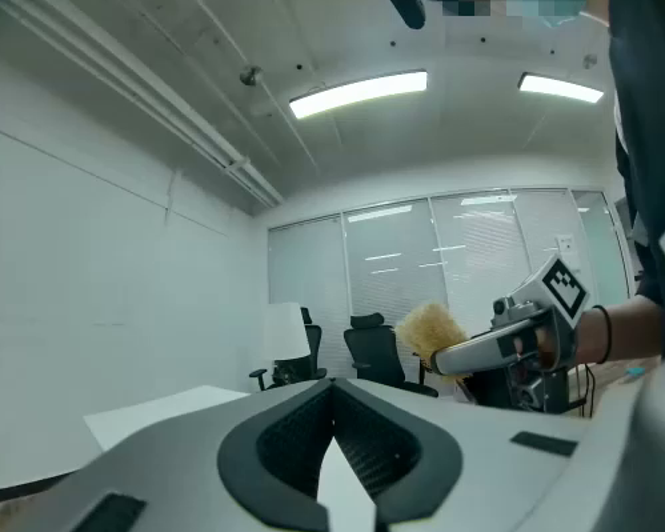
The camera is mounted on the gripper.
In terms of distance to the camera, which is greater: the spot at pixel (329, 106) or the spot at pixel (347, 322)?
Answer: The more distant is the spot at pixel (347, 322).
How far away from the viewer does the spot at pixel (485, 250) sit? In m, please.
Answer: Roughly 2.08 m from the viewpoint.
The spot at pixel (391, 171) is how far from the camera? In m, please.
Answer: I'd say 2.62 m.
